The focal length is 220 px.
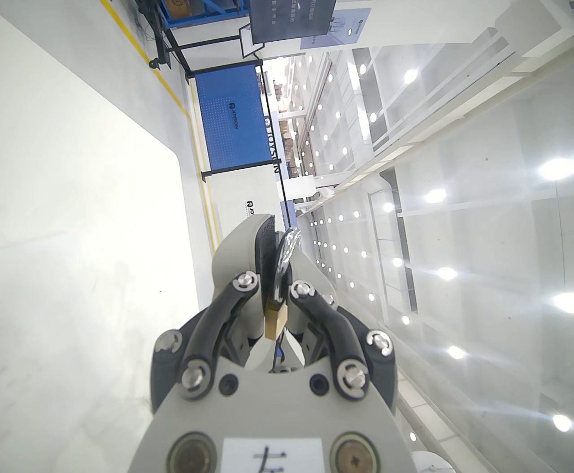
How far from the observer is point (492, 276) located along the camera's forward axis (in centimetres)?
443.3

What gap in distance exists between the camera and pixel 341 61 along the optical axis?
275.13 inches

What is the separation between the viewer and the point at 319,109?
8.95 m

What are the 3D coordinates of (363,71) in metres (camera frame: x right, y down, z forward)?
(2.649, -5.235, 6.508)

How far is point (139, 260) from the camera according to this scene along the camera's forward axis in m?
0.37

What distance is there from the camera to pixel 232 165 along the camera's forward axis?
3.16 meters

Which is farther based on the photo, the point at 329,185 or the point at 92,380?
the point at 329,185

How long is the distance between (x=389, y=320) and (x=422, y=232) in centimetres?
383.0

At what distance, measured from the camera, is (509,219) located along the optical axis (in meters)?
3.99

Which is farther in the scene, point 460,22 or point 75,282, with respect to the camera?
point 460,22

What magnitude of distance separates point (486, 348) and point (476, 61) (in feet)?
20.36

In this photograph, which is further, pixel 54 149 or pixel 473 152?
pixel 473 152

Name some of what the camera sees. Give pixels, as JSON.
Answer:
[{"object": "silver shackle", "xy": [287, 252]}]

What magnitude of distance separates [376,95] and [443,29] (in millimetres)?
3861

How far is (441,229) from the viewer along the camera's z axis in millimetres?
5499

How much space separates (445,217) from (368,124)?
3793 mm

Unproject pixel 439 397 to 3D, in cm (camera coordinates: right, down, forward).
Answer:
(491.7, 492.1, 611.0)

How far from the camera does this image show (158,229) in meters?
0.45
